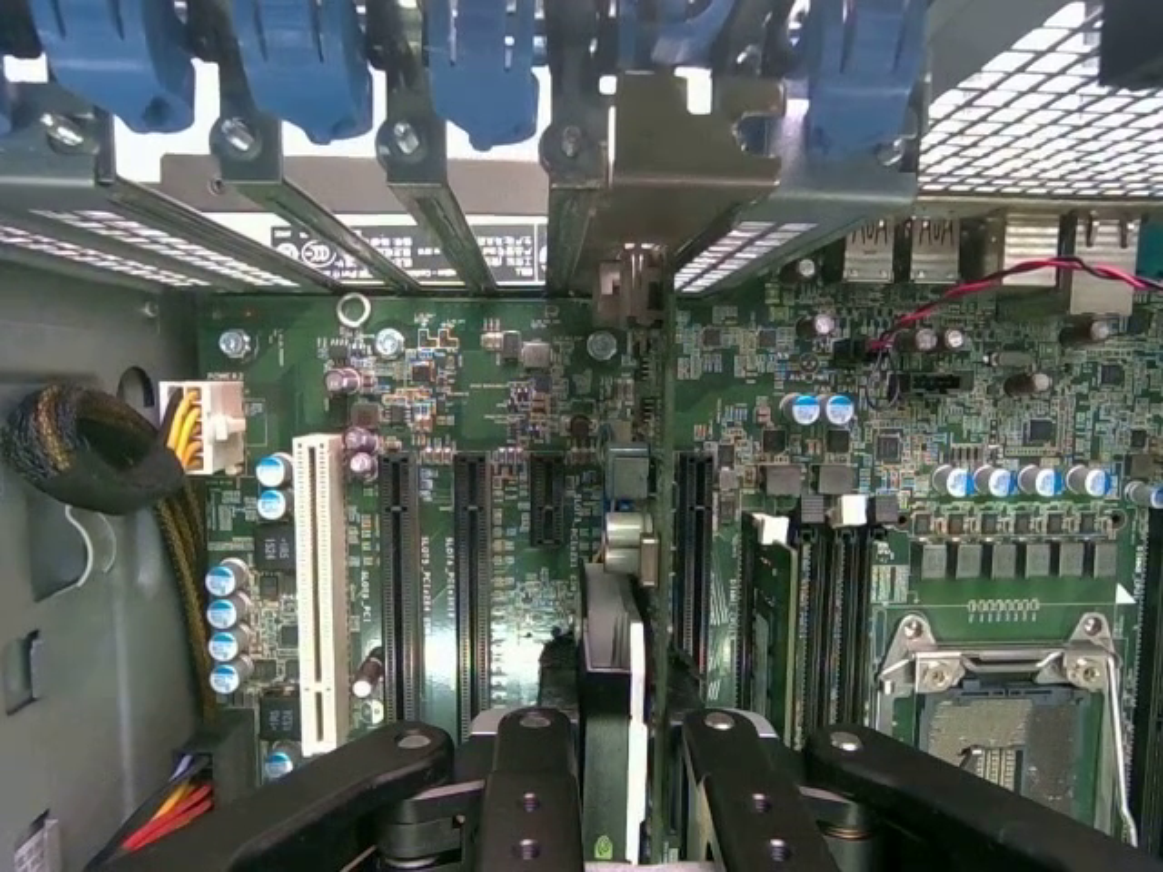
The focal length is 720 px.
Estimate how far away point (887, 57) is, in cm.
7.5
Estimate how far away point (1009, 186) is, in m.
0.157
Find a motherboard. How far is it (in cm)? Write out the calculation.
Position in the image: (902, 553)
Endpoints: (209, 495), (1150, 561)
Apparent span = sqrt((1150 - 209)^2 + (561 - 495)^2) = 943 px
Actual span ≈ 27.5 cm
Distance = focal length * actual span / apparent span = 720 * 27.5 / 943 = 21.0 cm
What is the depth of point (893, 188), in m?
0.091
